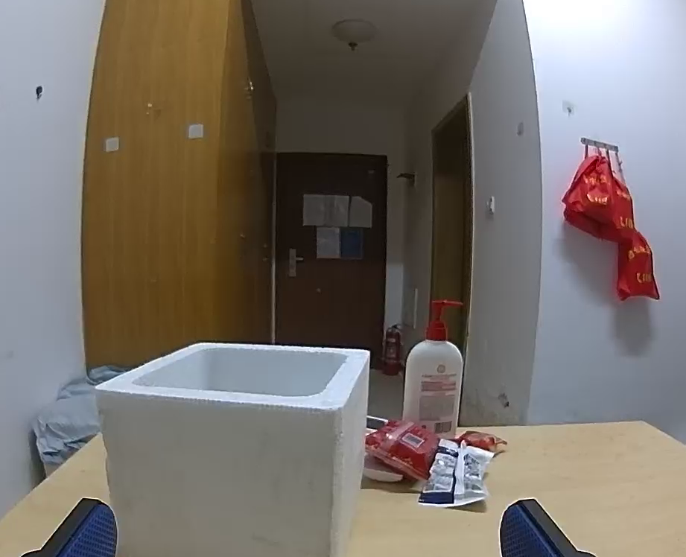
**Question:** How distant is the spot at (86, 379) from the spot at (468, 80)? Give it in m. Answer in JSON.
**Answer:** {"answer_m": 2.56}

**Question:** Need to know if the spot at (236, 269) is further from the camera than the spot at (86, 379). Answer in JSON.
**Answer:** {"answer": true}

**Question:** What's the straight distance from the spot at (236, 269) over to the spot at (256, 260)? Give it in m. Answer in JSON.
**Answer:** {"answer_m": 0.79}

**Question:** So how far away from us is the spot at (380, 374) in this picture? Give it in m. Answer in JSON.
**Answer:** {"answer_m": 4.13}

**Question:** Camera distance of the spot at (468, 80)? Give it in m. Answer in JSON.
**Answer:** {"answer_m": 2.52}

